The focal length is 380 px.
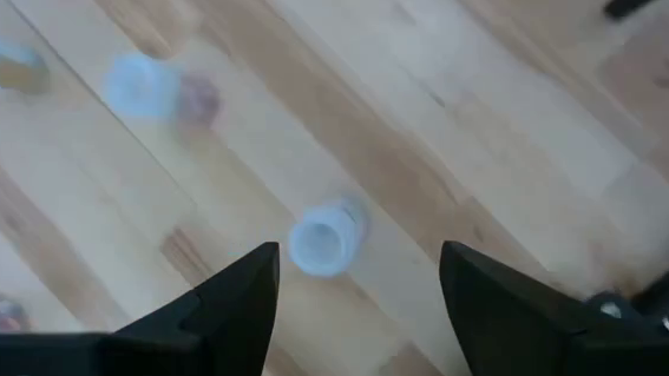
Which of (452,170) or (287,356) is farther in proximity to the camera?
(287,356)

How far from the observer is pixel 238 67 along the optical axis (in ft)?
0.779

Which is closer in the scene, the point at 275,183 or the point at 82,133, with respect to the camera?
the point at 275,183

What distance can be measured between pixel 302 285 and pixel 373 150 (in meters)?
0.095

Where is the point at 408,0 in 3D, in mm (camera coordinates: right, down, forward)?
(41, -105, 217)

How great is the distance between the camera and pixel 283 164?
0.779ft

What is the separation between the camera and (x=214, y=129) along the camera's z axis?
0.243 m

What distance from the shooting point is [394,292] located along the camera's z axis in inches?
9.11

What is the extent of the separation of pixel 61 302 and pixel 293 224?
0.620ft

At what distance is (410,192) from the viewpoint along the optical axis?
8.87 inches

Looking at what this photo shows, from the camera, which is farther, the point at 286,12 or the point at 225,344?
the point at 286,12

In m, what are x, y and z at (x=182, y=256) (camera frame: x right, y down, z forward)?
(-0.102, 0.046, 0.254)

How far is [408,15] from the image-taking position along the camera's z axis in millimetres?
218

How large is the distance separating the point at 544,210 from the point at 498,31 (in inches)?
3.97

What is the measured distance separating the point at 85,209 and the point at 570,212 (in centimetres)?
30.8

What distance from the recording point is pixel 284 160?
0.237 m

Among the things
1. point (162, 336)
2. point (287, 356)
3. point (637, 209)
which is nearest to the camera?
point (162, 336)

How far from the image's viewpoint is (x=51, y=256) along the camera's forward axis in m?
0.273

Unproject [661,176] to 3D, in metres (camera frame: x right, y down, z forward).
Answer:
(0.169, -0.006, 0.202)

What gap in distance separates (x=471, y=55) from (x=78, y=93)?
254mm

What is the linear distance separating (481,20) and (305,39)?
9.9 centimetres

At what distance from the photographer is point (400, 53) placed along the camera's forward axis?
0.220m

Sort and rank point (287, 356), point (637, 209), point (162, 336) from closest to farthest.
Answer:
point (162, 336)
point (637, 209)
point (287, 356)
